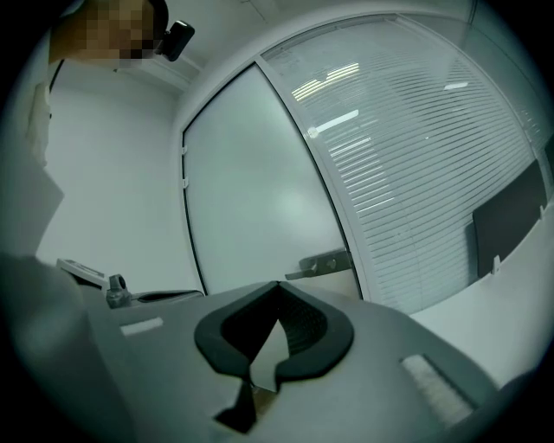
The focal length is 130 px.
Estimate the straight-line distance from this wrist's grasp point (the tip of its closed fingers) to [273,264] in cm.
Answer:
40.9

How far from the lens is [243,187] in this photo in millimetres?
564

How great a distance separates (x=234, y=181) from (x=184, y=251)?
0.592 m

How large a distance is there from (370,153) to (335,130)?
0.142 m

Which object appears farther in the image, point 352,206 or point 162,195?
point 162,195

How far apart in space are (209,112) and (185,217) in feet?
2.597

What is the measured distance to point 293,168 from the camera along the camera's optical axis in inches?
18.10

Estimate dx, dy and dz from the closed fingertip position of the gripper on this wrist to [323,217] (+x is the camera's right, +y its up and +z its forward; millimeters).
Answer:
(155, 58, 311)

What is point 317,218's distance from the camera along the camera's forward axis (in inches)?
16.77

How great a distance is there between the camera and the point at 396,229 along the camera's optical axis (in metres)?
0.307

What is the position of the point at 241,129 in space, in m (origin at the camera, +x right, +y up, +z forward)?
(-0.192, 0.462, 0.583)

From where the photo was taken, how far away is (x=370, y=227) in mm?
342

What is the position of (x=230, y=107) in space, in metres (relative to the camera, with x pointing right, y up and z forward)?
(-0.293, 0.686, 0.634)

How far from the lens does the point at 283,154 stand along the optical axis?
47.8cm

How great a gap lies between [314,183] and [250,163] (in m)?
0.301

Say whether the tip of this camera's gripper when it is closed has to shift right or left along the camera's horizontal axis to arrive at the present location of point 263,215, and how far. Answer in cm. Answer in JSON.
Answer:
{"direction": "left", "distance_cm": 5.2}

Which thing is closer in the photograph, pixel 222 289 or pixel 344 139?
pixel 344 139

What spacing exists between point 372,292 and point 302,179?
438 mm

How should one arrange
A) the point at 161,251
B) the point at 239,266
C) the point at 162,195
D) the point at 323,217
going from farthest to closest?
the point at 162,195 > the point at 161,251 > the point at 239,266 > the point at 323,217

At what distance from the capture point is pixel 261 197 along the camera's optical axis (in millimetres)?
521

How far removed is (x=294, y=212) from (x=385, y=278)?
0.371m

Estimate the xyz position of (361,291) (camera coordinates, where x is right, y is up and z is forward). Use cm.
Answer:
(26.1, -22.7, 34.0)

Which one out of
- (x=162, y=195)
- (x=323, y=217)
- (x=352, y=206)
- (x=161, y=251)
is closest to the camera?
(x=352, y=206)

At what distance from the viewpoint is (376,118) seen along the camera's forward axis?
1.022ft

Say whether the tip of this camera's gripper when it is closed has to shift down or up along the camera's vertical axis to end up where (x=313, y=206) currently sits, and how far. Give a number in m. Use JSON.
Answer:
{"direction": "up", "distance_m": 0.096}

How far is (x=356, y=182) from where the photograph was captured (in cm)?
35.8

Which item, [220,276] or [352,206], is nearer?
[352,206]
